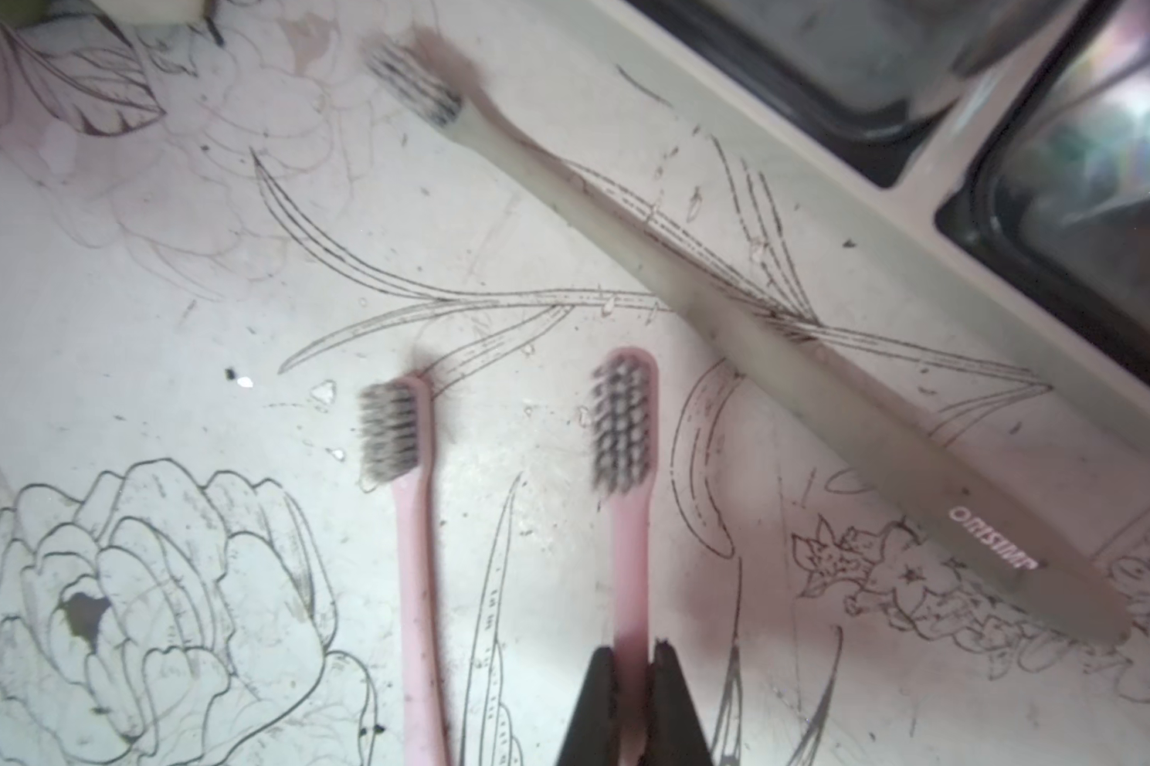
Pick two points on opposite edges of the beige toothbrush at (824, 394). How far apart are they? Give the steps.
Real size ≈ 18.6 cm
Endpoints: (398, 42), (1121, 639)
Size in pixels = √((1121 - 398)² + (639 - 42)²) = 938 px
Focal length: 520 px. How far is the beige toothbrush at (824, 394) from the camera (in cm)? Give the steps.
Depth = focal length · real size / size in pixels = 520 · 18.6 / 938 = 10.3 cm
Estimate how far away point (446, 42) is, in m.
0.113
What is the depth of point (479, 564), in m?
0.124
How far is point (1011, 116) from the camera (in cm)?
8.6
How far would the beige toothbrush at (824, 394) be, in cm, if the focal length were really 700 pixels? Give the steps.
Depth = focal length · real size / size in pixels = 700 · 18.6 / 938 = 13.9 cm
